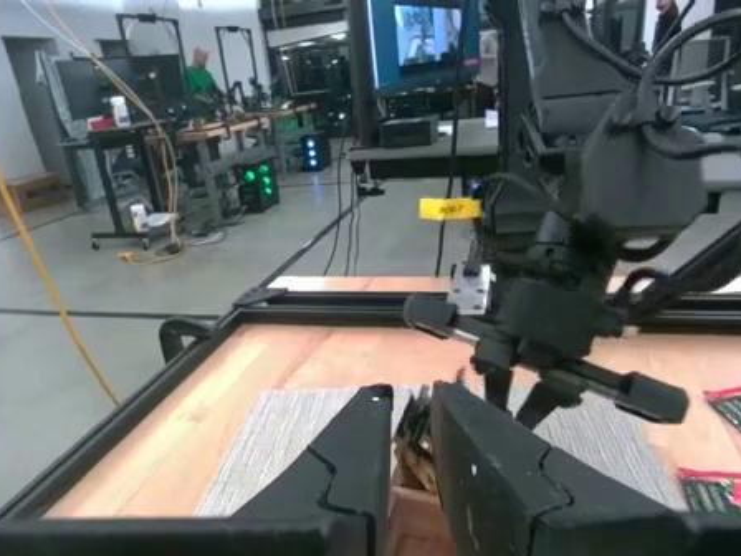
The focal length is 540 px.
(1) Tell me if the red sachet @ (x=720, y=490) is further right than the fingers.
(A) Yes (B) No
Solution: A
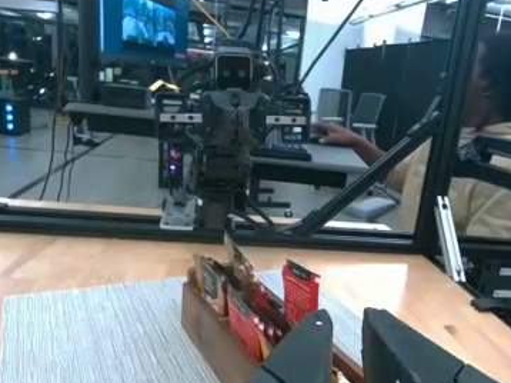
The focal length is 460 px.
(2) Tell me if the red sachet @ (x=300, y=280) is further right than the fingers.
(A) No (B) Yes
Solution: A
